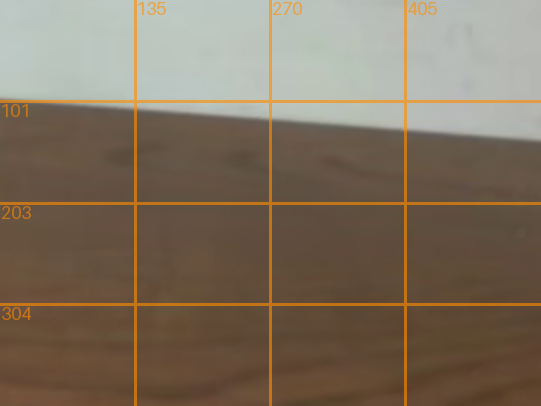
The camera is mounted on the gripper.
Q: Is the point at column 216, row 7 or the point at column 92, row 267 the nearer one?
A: point at column 92, row 267
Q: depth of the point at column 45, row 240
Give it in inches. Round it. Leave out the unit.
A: 16
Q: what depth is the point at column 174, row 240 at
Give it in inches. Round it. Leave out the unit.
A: 17
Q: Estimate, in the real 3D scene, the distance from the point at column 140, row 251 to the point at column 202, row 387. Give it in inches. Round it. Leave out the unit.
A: 4
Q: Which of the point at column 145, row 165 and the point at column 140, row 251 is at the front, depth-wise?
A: point at column 140, row 251
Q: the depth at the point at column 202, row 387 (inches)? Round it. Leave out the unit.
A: 13
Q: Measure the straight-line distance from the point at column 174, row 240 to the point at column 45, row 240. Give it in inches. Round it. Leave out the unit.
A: 3
